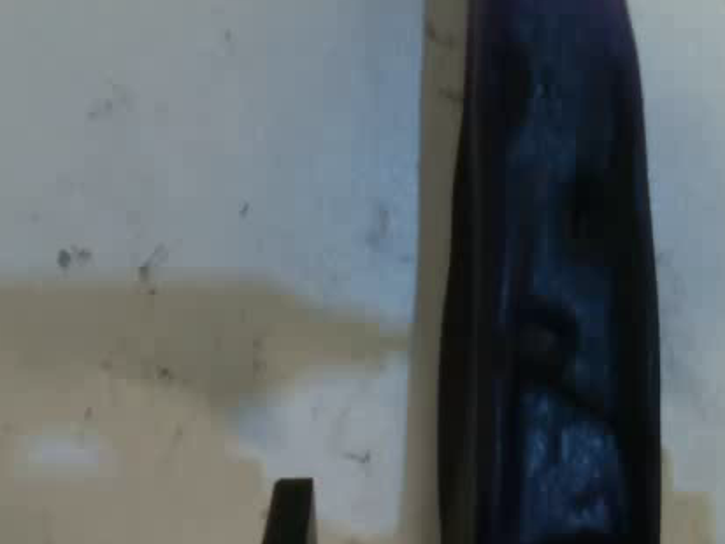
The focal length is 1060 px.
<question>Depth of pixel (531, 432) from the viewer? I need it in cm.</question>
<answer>18.5 cm</answer>
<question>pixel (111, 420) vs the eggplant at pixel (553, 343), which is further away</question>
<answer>pixel (111, 420)</answer>
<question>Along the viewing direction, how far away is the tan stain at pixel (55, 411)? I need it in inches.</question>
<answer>8.6 in</answer>
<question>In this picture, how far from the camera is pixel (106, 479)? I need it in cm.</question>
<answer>22.0 cm</answer>
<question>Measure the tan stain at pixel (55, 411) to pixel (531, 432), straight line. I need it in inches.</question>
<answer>3.9 in</answer>
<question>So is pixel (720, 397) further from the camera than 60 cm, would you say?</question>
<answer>no</answer>
